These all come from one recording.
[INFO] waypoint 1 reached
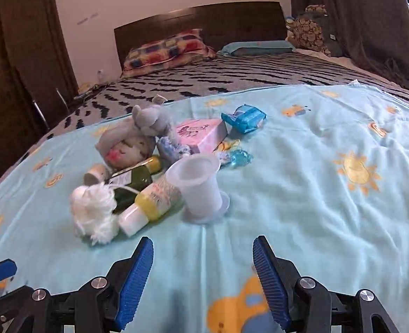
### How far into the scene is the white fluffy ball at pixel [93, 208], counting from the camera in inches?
Estimated at 6.6 inches.

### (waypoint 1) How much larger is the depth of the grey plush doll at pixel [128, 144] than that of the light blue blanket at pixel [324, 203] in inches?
3.9 inches.

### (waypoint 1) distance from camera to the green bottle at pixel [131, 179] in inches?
Close to 8.9 inches.

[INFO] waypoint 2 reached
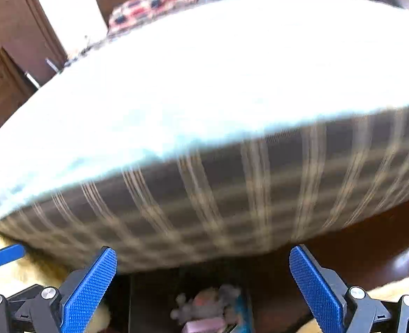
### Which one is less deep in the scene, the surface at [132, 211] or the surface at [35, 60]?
It's the surface at [132, 211].

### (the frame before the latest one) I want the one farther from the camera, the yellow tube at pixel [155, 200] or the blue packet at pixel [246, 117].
The blue packet, it's more distant.

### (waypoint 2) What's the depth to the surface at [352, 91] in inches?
4.2 inches, roughly.

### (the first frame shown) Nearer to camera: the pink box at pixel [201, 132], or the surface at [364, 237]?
Pretty sure it's the surface at [364, 237].

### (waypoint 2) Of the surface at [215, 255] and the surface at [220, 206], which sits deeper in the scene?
That's the surface at [215, 255].

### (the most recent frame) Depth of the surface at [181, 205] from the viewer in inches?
Roughly 6.0 inches.

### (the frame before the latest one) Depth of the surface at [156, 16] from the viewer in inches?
Close to 58.3 inches.

